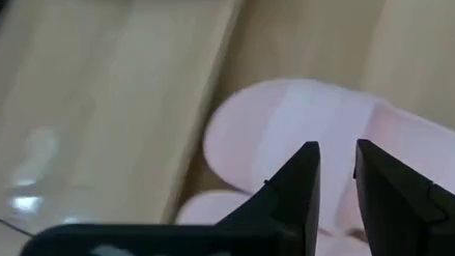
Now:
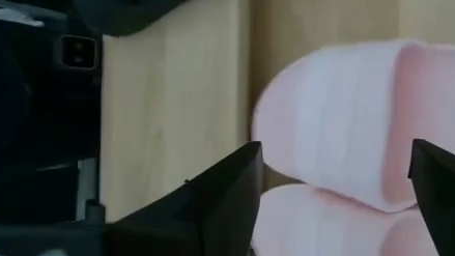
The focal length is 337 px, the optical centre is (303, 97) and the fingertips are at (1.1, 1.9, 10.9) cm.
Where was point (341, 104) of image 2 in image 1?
[317, 133]
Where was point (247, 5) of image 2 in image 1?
[238, 15]
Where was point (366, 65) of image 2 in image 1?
[344, 109]
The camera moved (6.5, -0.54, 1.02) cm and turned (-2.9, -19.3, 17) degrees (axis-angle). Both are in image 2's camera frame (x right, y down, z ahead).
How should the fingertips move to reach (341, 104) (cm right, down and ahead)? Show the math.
Same point in image 1: (317, 133)
Lens distortion: small
Without the rotation = (317, 133) rotated by (2.9, 19.3, -17) degrees = (443, 94)
Parallax in x = 443 - 341 = 102 px
Pixels from centre = 443 - 303 = 140 px
Depth = (focal length × move right - pixels from centre × move ahead) / parallax = (337 × 6.5 - 140 × 1.02) / 102 = (2190.5 - 142.8) / 102 = 2047.7 / 102 = 20.1 cm
Right of the camera = (x - centre x) × depth / focal length = (341 - 303) × 20.1 / 337 = 2.3 cm
Down from the camera = (y - centre y) × depth / focal length = (104 - 97) × 20.1 / 337 = 0.4 cm
Offset = (right, down, depth) - fingertips = (2.3, 0.4, 20.1) - (1.1, 1.9, 10.9) = (1.2, -1.5, 9.2) cm
Would closing now pinch that exact spot? no
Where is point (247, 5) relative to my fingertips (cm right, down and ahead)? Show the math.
Same point in image 1: (238, 15)
Lens distortion: small
Without the rotation = (238, 15) rotated by (2.9, 19.3, -17) degrees = (327, 4)
Parallax in x = 327 - 247 = 80 px
Pixels from centre = 327 - 303 = 24 px
Depth = (focal length × move right - pixels from centre × move ahead) / parallax = (337 × 6.5 - 24 × 1.02) / 80 = (2190.5 - 24.48) / 80 = 2166.02 / 80 = 27.1 cm
Right of the camera = (x - centre x) × depth / focal length = (247 - 303) × 27.1 / 337 = -4.5 cm
Down from the camera = (y - centre y) × depth / focal length = (5 - 97) × 27.1 / 337 = -7.4 cm
Offset = (right, down, depth) - fingertips = (-4.5, -7.4, 27.1) - (1.1, 1.9, 10.9) = (-5.6, -9.3, 16.2) cm
Would closing now pinch that exact spot? no
